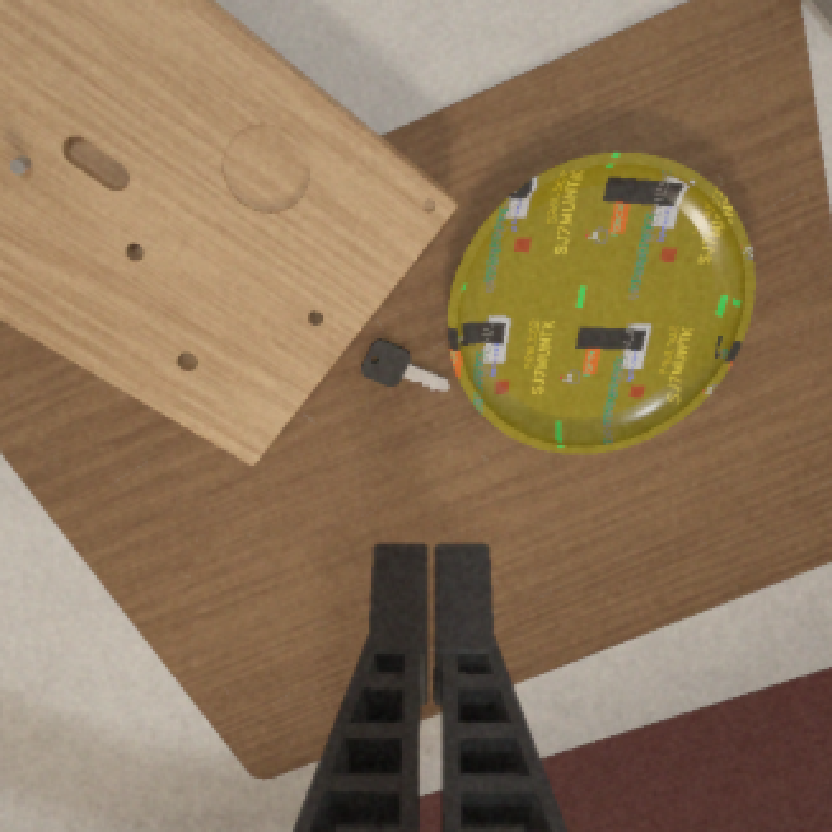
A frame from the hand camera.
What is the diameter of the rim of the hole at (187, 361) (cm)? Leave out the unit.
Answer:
1.0
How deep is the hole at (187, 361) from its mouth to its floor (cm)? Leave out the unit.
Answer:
0.9
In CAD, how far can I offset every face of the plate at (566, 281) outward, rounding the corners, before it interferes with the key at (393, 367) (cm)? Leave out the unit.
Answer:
1.0
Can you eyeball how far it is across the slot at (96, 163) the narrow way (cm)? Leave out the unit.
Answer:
1.2
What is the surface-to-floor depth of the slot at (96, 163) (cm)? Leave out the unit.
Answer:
1.0
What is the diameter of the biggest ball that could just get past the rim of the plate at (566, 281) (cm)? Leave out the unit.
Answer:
14.9
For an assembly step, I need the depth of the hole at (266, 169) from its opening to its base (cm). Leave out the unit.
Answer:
0.3
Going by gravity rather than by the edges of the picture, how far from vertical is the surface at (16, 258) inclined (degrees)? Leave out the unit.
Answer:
90
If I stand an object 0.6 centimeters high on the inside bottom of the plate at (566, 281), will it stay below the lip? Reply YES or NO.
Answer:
YES
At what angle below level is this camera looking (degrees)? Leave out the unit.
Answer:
63
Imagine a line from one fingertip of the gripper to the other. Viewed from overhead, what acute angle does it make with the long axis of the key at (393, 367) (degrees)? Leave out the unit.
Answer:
26
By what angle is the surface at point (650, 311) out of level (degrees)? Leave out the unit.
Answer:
0
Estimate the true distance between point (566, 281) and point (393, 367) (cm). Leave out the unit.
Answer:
9.8
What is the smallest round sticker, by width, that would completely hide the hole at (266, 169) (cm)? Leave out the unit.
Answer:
3.7
